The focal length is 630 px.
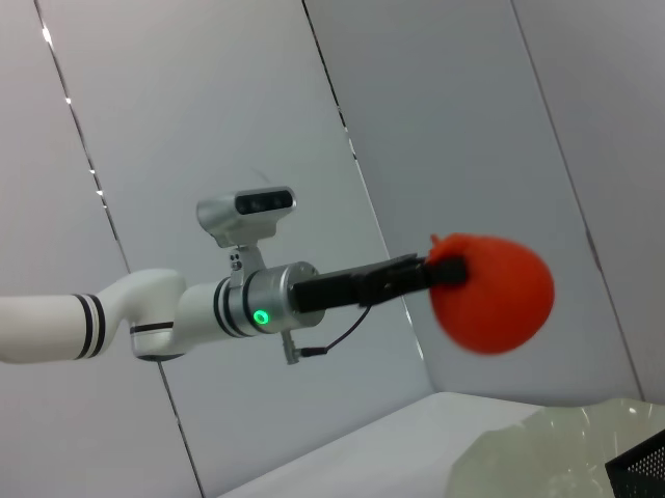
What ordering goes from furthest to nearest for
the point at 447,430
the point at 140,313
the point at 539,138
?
the point at 447,430, the point at 539,138, the point at 140,313

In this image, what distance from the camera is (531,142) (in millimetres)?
722

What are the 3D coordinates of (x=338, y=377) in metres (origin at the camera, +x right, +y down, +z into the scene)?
(-0.002, 0.202, 1.003)

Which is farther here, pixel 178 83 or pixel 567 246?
pixel 178 83

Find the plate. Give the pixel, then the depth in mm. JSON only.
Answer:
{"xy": [539, 457], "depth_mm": 599}

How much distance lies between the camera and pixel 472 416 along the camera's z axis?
0.876 metres

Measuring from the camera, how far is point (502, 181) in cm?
77.9

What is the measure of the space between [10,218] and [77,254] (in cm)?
9.5

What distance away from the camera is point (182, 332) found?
57.5cm

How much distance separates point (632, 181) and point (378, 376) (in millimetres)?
535

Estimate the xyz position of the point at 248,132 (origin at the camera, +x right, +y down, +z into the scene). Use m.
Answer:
(-0.142, -0.185, 0.984)

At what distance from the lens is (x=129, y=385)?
0.888 metres

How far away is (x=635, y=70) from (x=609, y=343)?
30.0cm

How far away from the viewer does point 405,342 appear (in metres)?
1.050

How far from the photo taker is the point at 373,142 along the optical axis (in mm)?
993

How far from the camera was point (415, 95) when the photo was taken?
87.7cm

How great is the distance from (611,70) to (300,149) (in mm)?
516

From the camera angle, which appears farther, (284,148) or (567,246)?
(284,148)
